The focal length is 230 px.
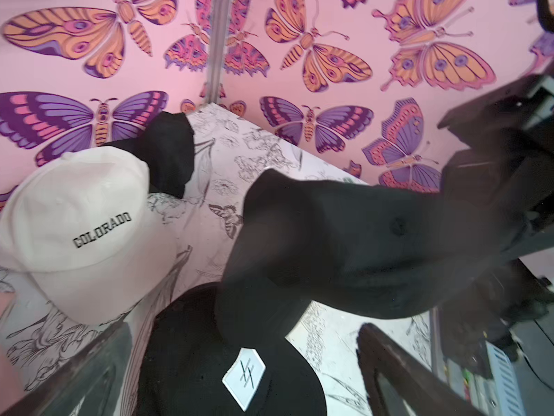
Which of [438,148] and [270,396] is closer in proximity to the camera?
[270,396]

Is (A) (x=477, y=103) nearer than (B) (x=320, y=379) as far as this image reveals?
Yes

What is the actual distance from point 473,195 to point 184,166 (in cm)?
42.0

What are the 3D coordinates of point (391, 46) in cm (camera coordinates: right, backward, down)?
(25.3, -56.0, -34.0)

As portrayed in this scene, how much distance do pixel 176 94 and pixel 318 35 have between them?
402 mm

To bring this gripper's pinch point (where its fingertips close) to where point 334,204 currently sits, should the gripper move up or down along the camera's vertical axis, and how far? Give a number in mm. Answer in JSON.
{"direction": "up", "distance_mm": 51}

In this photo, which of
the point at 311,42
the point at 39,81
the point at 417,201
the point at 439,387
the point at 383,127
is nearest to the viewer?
the point at 439,387

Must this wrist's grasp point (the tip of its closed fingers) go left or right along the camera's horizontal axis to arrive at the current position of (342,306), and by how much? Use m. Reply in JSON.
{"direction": "right", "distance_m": 0.054}

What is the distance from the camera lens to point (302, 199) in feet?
0.459

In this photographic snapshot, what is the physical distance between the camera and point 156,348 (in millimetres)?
238

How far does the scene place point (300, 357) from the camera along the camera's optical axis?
0.335 meters

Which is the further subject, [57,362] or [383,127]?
[383,127]

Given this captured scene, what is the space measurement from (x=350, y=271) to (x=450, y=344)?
43.4cm

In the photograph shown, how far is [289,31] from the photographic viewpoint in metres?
0.609

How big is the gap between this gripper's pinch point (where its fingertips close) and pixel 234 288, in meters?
0.082

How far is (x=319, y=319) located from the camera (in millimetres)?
399

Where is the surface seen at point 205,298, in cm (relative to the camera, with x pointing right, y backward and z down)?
(-9.0, -28.1, 10.5)

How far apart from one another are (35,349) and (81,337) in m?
0.048

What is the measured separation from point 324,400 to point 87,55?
2.078 ft

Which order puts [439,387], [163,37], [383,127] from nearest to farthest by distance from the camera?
[439,387] → [163,37] → [383,127]

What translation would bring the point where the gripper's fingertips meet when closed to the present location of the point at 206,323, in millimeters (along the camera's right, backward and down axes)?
(-69, -166, 76)

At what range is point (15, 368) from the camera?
0.233 metres

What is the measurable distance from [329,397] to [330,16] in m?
0.707

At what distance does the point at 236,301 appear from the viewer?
0.587 feet

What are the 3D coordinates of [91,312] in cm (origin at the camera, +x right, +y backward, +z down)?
(-24.7, -28.0, 13.1)

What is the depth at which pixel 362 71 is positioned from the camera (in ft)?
1.987

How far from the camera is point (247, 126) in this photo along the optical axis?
719mm
